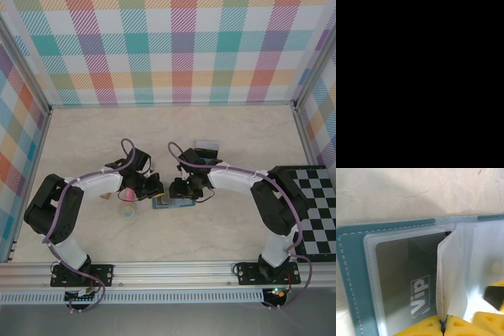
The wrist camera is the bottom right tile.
Shift needed to aim at the open card holder seen at 350,289, excluding any forward motion (inches)? Count right and down as positive.
[-2.0, -0.9]
Shift needed to aim at the grey Vip card seen at 406,285, excluding any forward motion (inches)? Positive means right and down.
[-1.0, -0.6]
If we only count the gripper's forward direction, how far is the grey Vip card seen at 406,285 from the fingertips (inches)?
0.8
